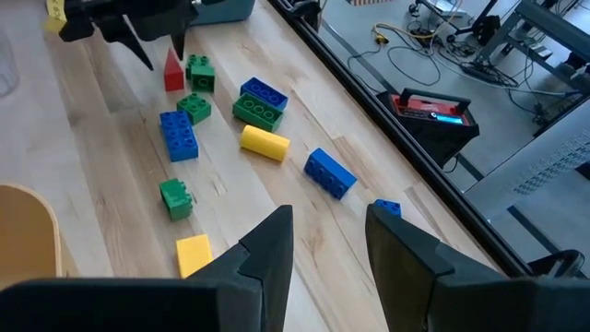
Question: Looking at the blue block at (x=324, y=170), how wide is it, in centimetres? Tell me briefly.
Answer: The real width of the blue block at (x=324, y=170) is roughly 3.6 cm.

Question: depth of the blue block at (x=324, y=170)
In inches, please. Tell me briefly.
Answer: The camera is separated from the blue block at (x=324, y=170) by 14.7 in.

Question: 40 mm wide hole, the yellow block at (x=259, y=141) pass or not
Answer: yep

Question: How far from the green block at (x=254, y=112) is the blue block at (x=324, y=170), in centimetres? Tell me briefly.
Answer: The blue block at (x=324, y=170) and the green block at (x=254, y=112) are 12.9 cm apart.

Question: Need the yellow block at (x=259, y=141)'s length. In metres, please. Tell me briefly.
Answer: Measured end to end, the yellow block at (x=259, y=141) is approximately 0.059 m.

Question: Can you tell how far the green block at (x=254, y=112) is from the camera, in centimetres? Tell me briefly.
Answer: Measured from the camera, the green block at (x=254, y=112) is 41.5 cm away.

